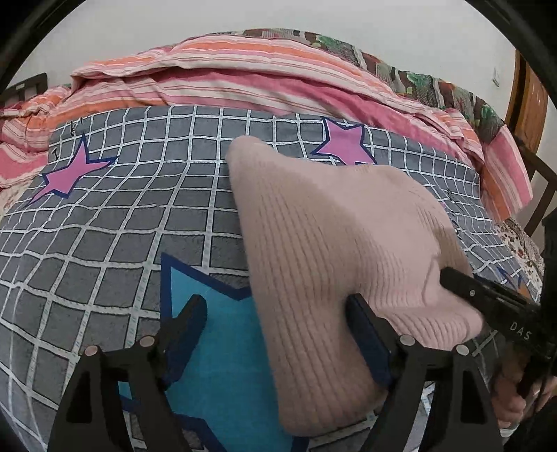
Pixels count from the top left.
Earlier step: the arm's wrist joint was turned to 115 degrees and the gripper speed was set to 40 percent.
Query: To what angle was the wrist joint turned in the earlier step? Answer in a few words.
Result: 115 degrees
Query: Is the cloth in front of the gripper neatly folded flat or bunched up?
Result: It is bunched up.
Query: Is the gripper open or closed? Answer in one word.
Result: Open
Query: i need the depth for the spot at pixel 183,283
In mm, please.
Result: 130 mm.
Query: What's the additional depth of the checked bedcover at 104,226 compared with the spot at 331,243 (mm)?
Result: 38 mm.
Query: What's the camera's distance to the spot at pixel 115,304 (mm)?
Result: 105 mm.
Query: How far is the spot at pixel 173,147 from where the picture was taken (mm)?
Result: 268 mm.
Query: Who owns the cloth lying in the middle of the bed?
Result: I can't tell who owns it from the photo.
